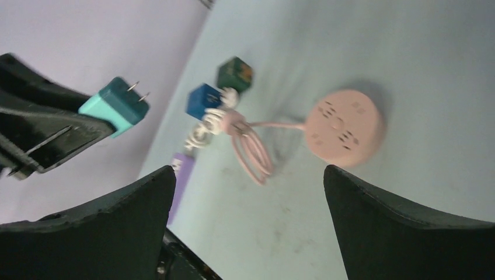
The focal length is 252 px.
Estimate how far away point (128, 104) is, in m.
0.216
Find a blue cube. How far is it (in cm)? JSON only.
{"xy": [203, 99], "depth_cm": 54.7}
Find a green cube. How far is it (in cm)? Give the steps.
Location: (236, 72)
Edges: (219, 69), (251, 79)
Span in pixels = √((251 - 219)² + (79 - 69)²) = 34 px
True span ≈ 7.2 cm
Depth = focal length × true span / span in pixels = 252 × 7.2 / 34 = 53.4 cm
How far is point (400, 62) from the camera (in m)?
0.330
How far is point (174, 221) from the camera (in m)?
0.555
